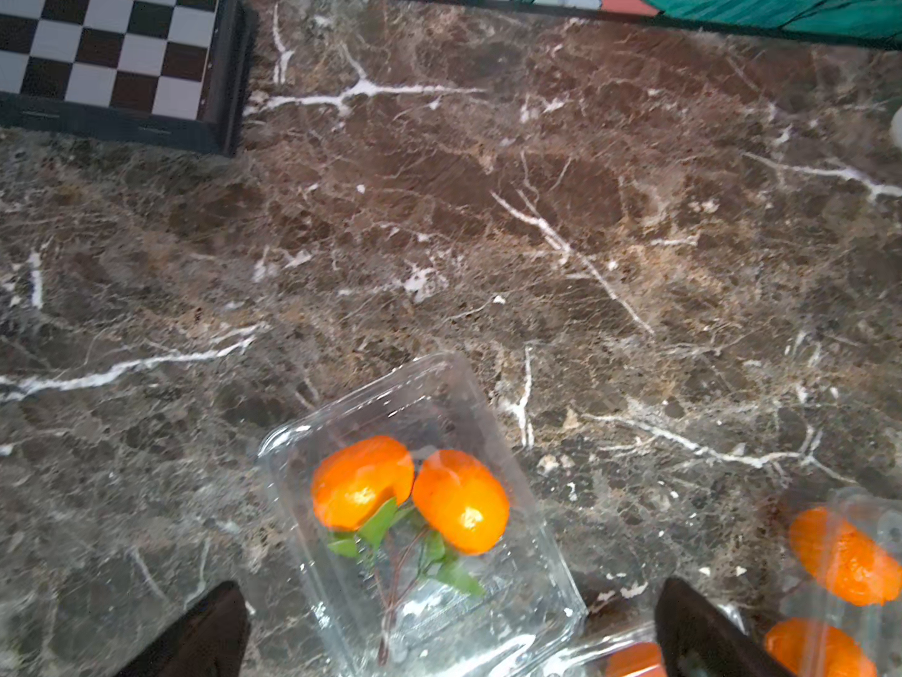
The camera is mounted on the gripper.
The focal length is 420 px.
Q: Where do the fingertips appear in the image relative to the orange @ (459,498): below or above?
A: below
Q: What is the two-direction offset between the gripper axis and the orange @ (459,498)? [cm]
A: 0.7 right, 8.5 down
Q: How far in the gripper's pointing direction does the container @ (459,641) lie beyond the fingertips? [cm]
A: 11.1
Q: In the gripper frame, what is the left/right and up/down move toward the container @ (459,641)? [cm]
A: 0.9 right, 19.6 down
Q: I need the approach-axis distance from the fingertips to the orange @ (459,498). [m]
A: 0.120
